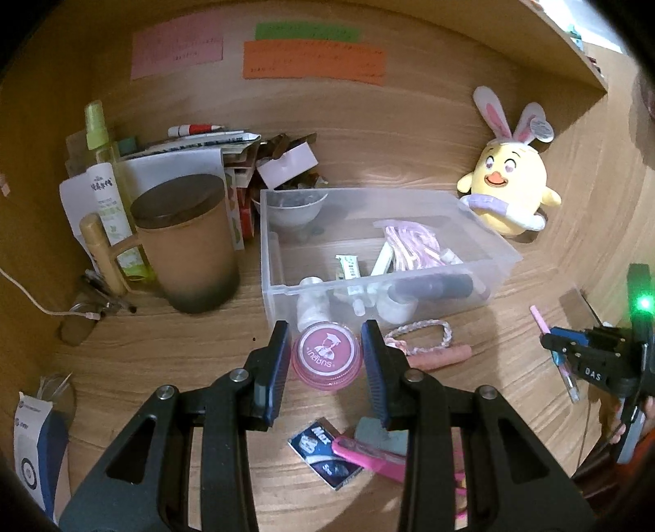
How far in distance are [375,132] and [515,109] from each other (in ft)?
1.129

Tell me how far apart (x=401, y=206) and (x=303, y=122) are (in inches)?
7.45

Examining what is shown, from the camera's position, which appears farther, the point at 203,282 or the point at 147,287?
the point at 147,287

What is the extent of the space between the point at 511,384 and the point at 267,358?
23.3 cm

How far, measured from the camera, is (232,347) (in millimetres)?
205

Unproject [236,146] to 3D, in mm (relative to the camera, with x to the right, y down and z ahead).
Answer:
(-92, -121, 224)

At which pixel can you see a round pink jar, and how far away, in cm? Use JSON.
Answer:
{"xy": [326, 355], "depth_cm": 10.9}

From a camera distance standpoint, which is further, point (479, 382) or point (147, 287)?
point (147, 287)

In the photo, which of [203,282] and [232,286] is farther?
[232,286]

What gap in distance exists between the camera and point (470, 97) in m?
0.330

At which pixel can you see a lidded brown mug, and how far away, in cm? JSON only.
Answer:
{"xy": [186, 242], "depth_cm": 17.6}

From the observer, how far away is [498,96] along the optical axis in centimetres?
32.6

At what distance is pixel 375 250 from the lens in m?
0.326

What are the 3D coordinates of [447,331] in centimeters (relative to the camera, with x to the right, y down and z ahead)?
(11.9, 6.5, 22.2)

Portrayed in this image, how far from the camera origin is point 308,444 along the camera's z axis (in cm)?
13.9

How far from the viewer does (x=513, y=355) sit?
20.0cm

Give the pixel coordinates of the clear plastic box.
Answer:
[493, 270]

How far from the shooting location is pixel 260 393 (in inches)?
2.87

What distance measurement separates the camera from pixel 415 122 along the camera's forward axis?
0.357 m

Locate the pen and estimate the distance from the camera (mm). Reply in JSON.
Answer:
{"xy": [537, 319], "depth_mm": 235}

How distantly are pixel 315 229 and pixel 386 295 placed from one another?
161 mm
